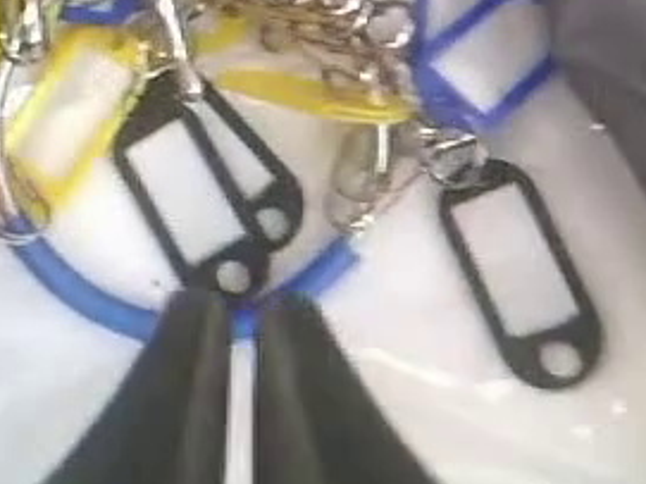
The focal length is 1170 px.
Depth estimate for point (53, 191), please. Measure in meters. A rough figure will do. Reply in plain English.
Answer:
Seen from the camera, point (53, 191) lies at a depth of 0.23 m.
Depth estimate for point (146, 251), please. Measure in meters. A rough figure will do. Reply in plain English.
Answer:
Seen from the camera, point (146, 251) lies at a depth of 0.23 m.
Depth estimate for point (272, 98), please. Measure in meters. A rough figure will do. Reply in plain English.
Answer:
Seen from the camera, point (272, 98) lies at a depth of 0.23 m.
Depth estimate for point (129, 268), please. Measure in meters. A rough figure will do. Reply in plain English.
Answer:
Seen from the camera, point (129, 268) lies at a depth of 0.23 m.
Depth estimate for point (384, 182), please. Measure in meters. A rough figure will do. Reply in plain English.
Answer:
Seen from the camera, point (384, 182) lies at a depth of 0.23 m.
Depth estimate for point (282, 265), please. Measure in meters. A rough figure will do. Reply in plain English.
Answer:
Seen from the camera, point (282, 265) lies at a depth of 0.23 m.
